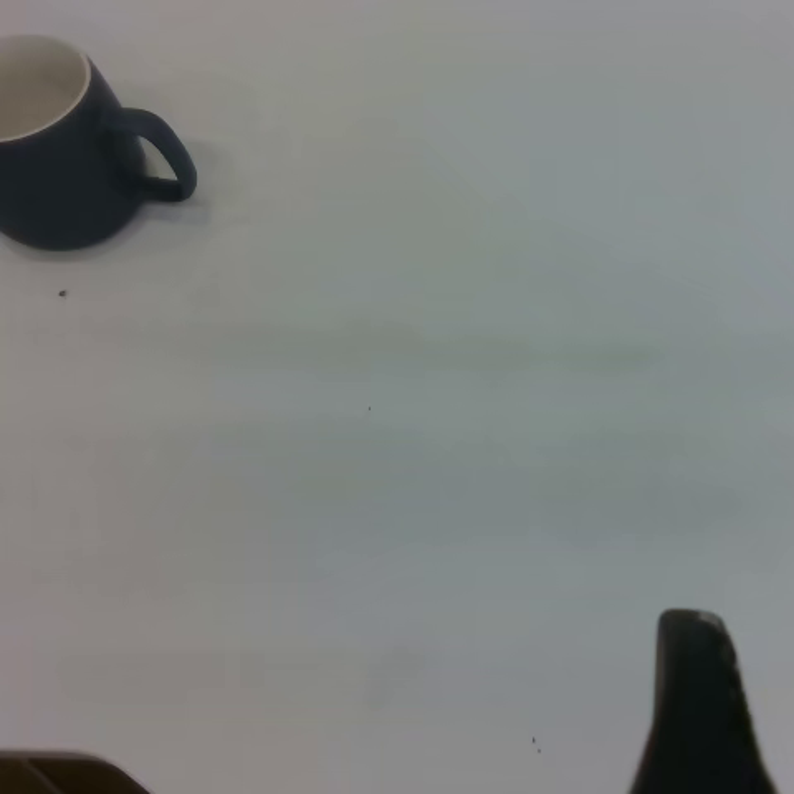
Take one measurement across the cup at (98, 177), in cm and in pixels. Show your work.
Real size: about 9.7 cm
Edge pixels: (98, 70), (98, 243)
Size in the image = 243 - 70 = 173 px
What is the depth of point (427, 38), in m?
0.639
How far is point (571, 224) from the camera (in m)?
0.573
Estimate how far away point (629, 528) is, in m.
0.489
